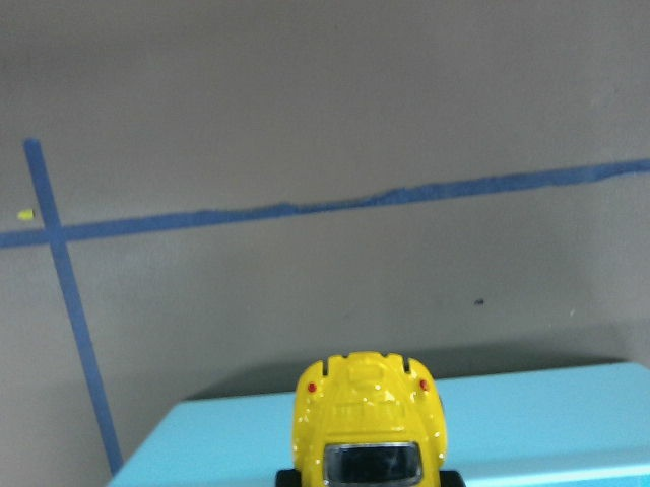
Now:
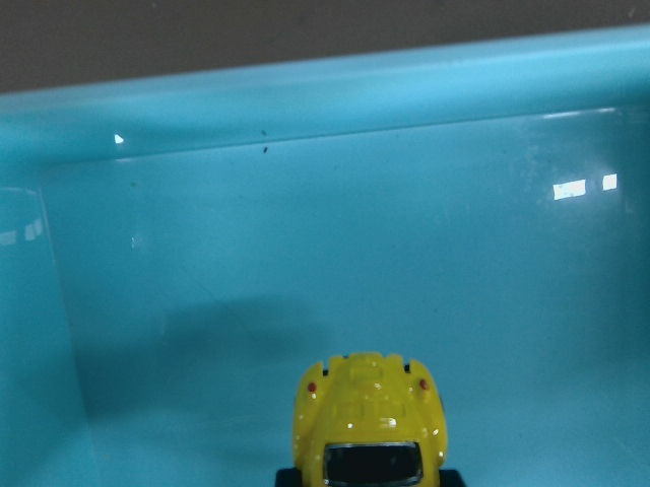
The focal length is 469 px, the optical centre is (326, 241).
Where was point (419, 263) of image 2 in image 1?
hidden
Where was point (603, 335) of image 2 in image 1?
out of view
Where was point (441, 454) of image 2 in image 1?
moved
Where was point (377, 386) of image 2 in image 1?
moved
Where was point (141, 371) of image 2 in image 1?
out of view
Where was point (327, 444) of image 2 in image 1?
moved
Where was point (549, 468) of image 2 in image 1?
out of view
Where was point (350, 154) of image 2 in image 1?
hidden
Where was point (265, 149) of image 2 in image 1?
hidden
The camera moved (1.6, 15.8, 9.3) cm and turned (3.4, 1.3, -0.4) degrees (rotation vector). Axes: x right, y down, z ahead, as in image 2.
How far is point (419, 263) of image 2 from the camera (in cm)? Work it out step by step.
Match in image 1: hidden, so can't triangulate
Depth by eye ≈ 20.9 cm
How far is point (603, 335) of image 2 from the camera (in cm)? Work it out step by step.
Match in image 1: out of view, so can't triangulate
Depth by eye ≈ 21.3 cm
